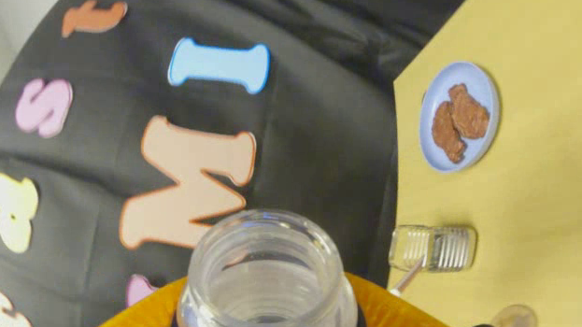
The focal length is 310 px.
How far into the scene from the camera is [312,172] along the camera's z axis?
747mm

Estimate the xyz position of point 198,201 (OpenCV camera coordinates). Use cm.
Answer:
(-21.4, 10.2, 68.7)

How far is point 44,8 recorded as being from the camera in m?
1.36

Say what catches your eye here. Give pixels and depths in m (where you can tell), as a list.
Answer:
- small clear ribbed cup (433, 248)
- yellow table (562, 89)
- pale blue plate (460, 115): 0.457 m

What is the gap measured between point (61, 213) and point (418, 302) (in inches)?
33.22

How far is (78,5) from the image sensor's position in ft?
3.18

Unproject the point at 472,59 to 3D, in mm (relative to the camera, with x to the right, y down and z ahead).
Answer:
(339, -216, 464)

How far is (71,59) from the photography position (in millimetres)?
824

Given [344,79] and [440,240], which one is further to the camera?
[344,79]

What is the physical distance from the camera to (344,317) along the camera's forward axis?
97 millimetres

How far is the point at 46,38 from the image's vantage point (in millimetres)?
869

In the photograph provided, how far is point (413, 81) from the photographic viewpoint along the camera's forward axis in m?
0.68

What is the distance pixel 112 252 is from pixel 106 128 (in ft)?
1.26

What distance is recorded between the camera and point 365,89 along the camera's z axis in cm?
83.1

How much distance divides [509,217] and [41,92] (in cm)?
125.8

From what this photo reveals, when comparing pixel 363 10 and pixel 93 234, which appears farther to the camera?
pixel 363 10

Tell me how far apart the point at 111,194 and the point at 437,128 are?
746 millimetres

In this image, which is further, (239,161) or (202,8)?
(202,8)
